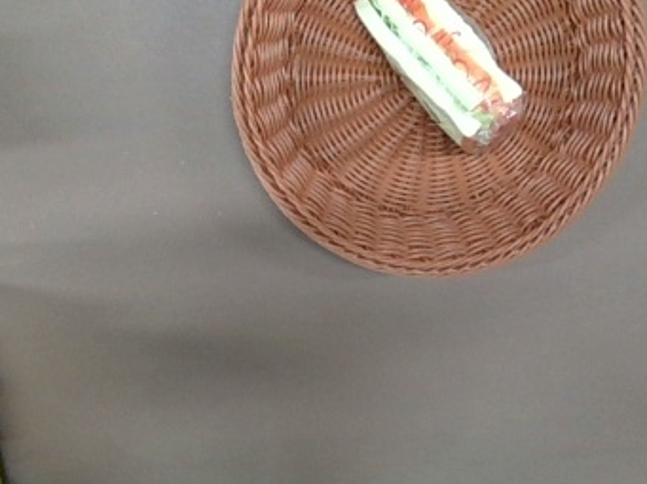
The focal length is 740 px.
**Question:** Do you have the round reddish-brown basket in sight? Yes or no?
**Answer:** yes

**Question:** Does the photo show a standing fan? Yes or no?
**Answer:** no

